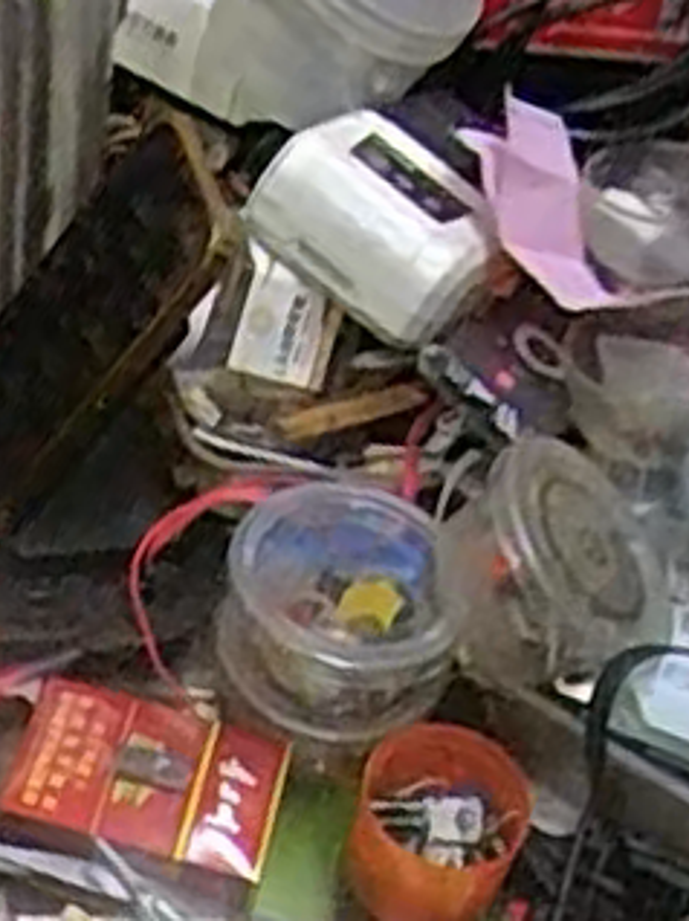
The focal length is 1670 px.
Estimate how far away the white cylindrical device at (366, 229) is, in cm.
58.0
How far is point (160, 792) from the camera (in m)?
0.533
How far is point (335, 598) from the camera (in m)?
0.525
